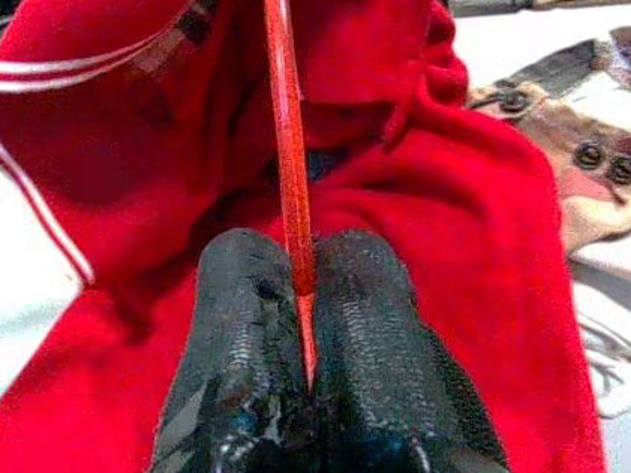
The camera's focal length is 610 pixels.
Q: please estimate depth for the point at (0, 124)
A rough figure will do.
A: About 20 centimetres
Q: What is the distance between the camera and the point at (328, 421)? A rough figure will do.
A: About 6 centimetres
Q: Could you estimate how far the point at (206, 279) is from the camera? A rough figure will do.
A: About 8 centimetres
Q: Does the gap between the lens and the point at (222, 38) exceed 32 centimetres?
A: No
